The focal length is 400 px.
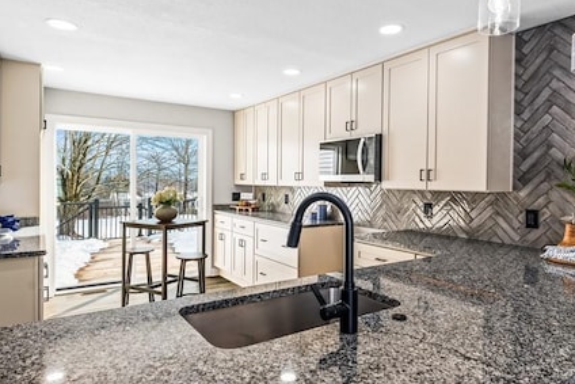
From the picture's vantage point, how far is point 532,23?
2465mm

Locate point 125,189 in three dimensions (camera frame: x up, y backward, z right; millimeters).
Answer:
(35, -4942, -1960)

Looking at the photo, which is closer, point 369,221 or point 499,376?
point 499,376

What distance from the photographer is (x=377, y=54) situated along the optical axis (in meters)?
3.06

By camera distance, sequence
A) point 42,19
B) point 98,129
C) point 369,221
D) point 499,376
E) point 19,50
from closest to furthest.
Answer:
point 499,376 < point 42,19 < point 19,50 < point 369,221 < point 98,129

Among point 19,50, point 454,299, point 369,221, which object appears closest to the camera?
point 454,299

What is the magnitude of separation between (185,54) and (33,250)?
1739 millimetres

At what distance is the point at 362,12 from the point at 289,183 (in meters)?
2.36

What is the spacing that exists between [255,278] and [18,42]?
9.76 ft

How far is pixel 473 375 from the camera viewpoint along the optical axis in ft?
2.78

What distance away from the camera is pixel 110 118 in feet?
15.4

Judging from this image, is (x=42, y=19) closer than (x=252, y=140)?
Yes

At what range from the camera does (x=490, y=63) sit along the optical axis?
8.10 ft

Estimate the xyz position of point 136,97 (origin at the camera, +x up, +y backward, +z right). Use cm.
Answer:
(111, -473, -176)

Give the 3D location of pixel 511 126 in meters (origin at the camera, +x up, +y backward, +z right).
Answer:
(0.44, -2.62, 1.50)

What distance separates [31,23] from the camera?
2580 mm

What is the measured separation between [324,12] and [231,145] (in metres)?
3.39

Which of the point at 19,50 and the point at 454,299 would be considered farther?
the point at 19,50

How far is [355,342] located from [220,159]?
4.66 meters

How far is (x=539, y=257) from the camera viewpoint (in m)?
2.21

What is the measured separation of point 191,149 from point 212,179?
1.55 feet

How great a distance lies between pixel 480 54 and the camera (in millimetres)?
2494

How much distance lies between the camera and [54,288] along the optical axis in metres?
4.51
